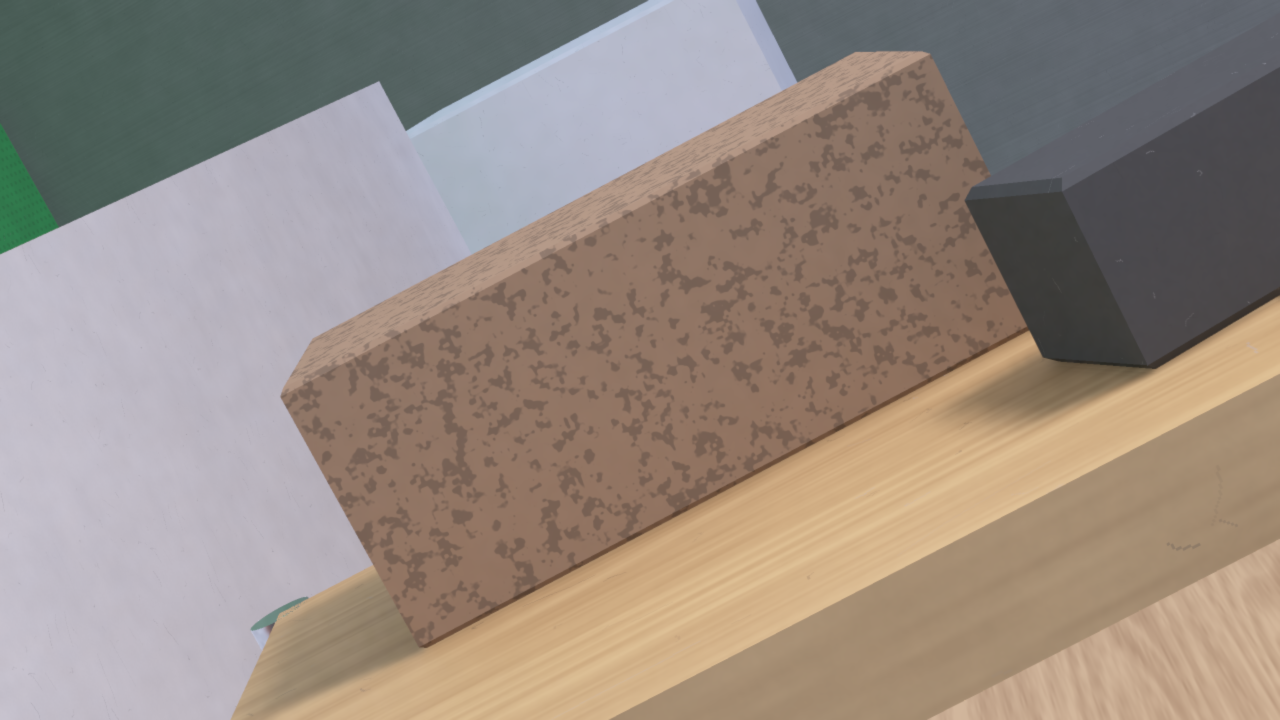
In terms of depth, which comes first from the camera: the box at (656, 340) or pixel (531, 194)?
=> the box at (656, 340)
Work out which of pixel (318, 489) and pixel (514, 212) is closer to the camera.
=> pixel (318, 489)
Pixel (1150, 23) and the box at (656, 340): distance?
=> about 11.8 ft
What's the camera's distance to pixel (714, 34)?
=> about 6.8 ft
